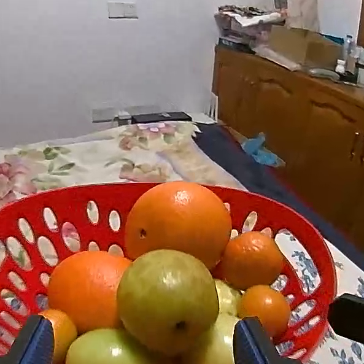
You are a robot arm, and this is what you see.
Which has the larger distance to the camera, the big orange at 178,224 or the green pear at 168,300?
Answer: the big orange
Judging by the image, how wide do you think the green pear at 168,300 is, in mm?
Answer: 56 mm
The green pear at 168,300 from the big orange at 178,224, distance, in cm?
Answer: 8.3 cm
